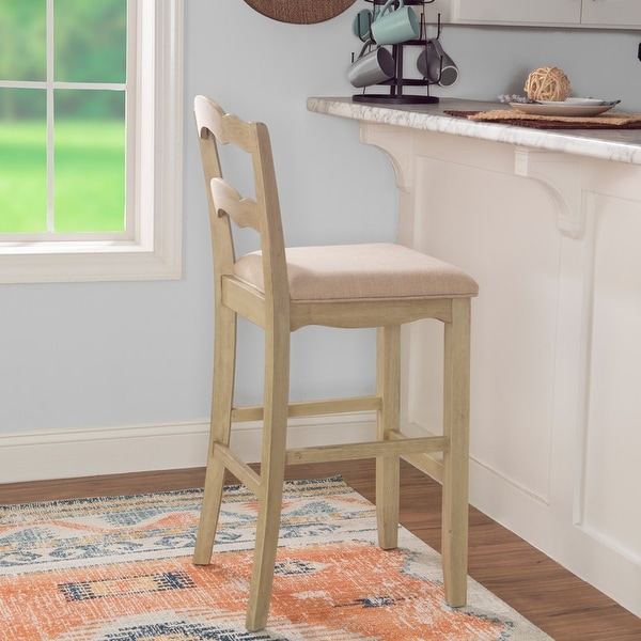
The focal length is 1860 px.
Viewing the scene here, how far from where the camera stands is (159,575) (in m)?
4.20

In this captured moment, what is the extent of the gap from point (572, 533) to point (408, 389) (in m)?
1.45

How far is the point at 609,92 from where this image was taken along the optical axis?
19.6 ft

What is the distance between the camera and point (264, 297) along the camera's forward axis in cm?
370

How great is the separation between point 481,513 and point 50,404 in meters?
1.26

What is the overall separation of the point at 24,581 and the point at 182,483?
47.8 inches

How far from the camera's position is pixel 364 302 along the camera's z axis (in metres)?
3.73

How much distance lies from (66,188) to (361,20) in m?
31.4

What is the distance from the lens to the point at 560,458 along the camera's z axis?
14.4 feet

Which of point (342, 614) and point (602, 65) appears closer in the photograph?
point (342, 614)

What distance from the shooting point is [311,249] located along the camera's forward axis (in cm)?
409

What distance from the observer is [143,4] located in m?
5.21

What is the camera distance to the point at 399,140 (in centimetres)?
548

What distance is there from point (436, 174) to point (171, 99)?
2.57 feet

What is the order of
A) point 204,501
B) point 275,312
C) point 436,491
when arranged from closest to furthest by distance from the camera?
point 275,312, point 204,501, point 436,491

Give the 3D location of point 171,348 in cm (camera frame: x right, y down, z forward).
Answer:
(-44, 8, 544)

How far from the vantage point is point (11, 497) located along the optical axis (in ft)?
16.5

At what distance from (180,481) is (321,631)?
1.62m

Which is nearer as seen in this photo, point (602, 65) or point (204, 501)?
point (204, 501)

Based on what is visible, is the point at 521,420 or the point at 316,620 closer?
the point at 316,620

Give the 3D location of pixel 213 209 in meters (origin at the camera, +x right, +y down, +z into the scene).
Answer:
(-0.24, -0.24, 4.08)

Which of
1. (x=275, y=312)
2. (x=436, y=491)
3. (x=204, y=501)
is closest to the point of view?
(x=275, y=312)

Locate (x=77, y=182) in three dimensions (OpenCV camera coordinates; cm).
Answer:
(-470, -268, 3591)
